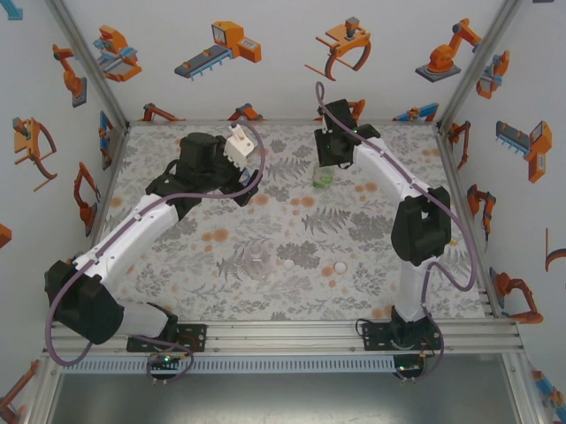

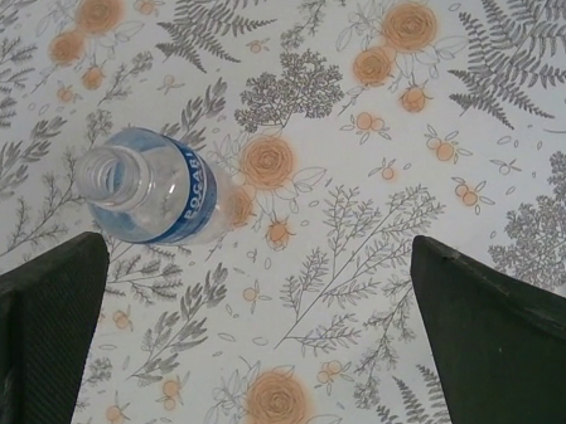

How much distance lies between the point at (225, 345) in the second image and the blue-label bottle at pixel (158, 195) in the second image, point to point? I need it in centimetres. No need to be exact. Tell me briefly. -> Close to 16 cm.
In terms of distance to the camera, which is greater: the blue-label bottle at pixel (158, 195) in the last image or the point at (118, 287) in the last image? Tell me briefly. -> It's the point at (118, 287) in the last image.
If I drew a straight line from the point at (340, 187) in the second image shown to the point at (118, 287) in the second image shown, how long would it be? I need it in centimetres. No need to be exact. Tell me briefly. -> roughly 18 cm
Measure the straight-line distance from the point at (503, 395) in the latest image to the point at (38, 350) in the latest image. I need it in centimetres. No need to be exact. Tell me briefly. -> Roughly 9 cm.
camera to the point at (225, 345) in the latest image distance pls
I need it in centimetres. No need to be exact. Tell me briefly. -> It's 36 cm away.
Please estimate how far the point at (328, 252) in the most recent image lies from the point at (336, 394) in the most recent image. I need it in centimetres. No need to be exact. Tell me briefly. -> Approximately 10 cm.
